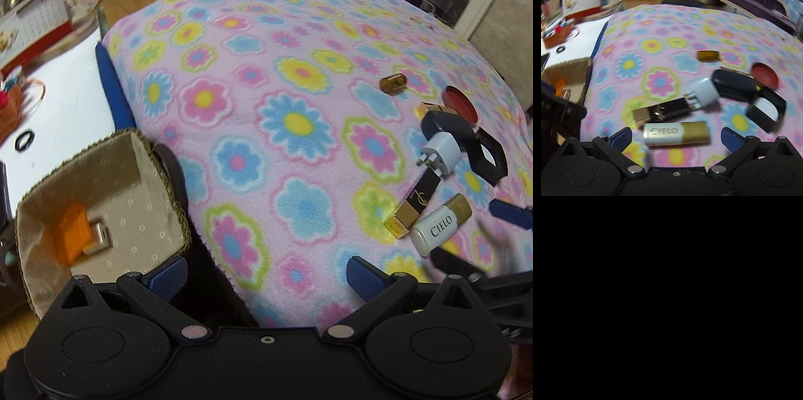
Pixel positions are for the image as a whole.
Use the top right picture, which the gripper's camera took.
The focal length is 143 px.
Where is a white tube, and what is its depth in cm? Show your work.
Location: (677, 133)
Edge pixels: (643, 135), (710, 132)
Apparent size = sqrt((710 - 643)^2 + (135 - 132)^2) = 67 px
Physical size: about 8.4 cm
Distance from the camera = focal length * physical size / apparent size = 143 * 8.4 / 67 = 17.9 cm
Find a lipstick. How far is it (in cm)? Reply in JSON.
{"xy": [661, 111], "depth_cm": 19.3}
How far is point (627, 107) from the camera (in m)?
0.215
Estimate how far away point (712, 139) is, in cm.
18.6
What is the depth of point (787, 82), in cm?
27.9
